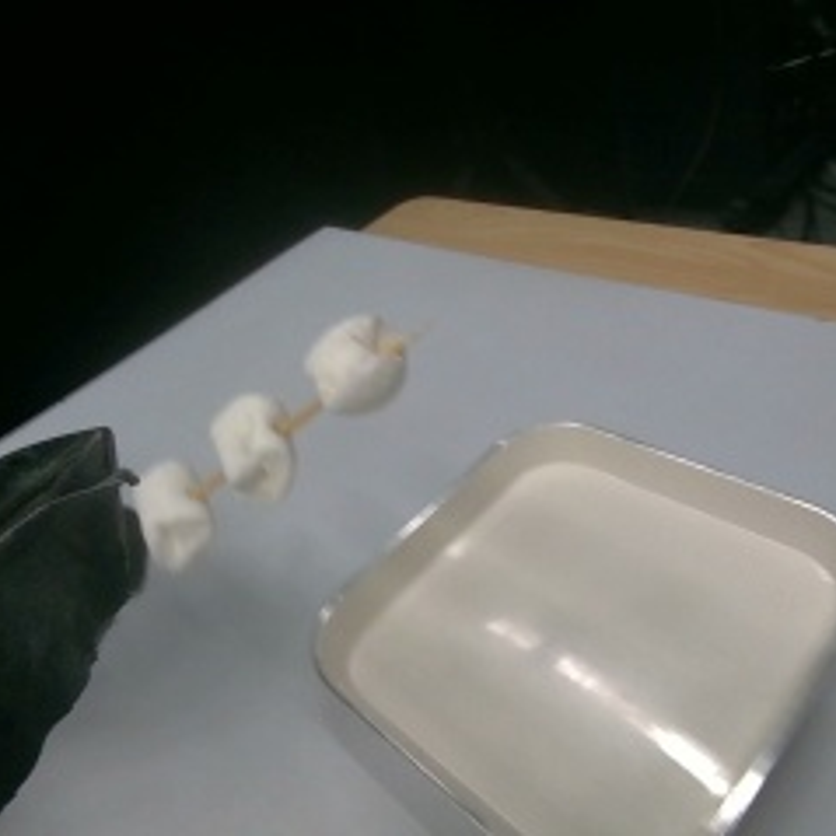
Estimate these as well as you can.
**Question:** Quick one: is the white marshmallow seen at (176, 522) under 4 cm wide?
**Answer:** Yep

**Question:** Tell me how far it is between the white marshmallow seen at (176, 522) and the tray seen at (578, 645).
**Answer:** 14.3 cm

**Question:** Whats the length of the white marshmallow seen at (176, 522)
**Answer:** 2.8 cm

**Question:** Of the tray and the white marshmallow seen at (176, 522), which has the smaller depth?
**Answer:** The white marshmallow

